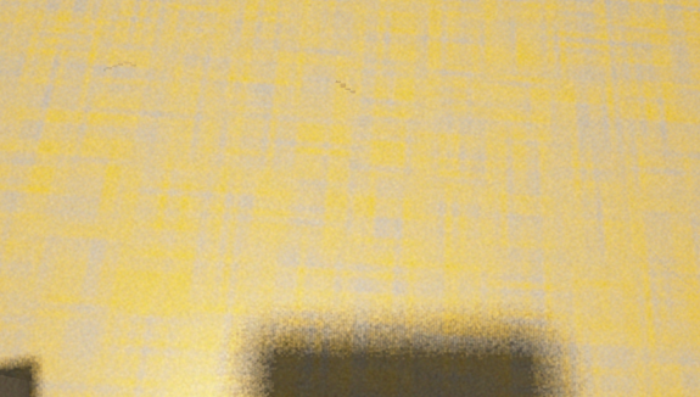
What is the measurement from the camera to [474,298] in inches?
6.55

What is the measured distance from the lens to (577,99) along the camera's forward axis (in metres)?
0.190

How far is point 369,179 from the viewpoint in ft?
0.584

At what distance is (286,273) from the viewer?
16.7cm

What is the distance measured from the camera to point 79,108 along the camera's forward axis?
18.3 cm

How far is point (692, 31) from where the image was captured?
7.91 inches

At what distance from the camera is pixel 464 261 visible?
0.558ft

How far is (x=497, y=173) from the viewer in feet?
0.591

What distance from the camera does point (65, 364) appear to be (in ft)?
0.514
